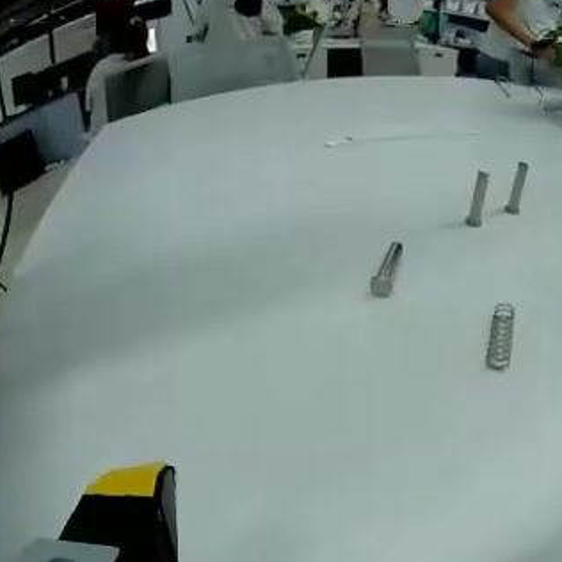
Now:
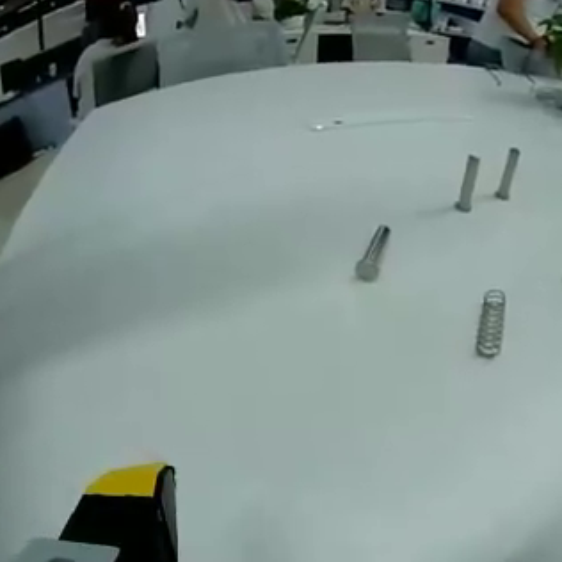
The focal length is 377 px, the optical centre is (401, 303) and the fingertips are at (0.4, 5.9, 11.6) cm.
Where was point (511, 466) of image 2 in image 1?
[518, 477]
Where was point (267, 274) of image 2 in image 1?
[281, 291]
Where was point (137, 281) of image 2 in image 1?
[151, 297]
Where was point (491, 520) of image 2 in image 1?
[497, 530]
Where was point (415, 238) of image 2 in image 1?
[426, 254]
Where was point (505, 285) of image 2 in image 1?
[514, 298]
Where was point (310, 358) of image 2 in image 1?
[323, 372]
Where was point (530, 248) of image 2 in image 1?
[539, 261]
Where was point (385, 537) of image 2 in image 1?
[390, 548]
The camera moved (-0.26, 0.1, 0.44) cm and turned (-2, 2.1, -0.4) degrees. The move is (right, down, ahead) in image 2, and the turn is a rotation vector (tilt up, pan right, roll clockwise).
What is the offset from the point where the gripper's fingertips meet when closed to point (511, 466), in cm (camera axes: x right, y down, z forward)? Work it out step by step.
In image 1: (518, 477)
Lens distortion: too large to triangulate
Depth ≈ 18.2 cm
Right of the camera ≈ 5.9 cm
Down from the camera ≈ 8.7 cm
From the fingertips = (right, down, depth) − fingertips = (5.9, 8.7, 18.2) − (0.4, 5.9, 11.6) = (5.5, 2.8, 6.6) cm
Between the fingers? no
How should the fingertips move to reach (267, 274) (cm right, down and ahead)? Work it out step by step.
In image 1: (281, 291)
Lens distortion: small
Without the rotation = (281, 291) rotated by (2, -2.1, 0.4) degrees = (266, 277)
Shift in y = 277 − 274 = 3 px, too small to triangulate
Depth ≈ 26.6 cm
Right of the camera ≈ -9.9 cm
Down from the camera ≈ -2.1 cm
From the fingertips = (right, down, depth) − fingertips = (-9.9, -2.1, 26.6) − (0.4, 5.9, 11.6) = (-10.3, -8.0, 15.0) cm
Between the fingers? no
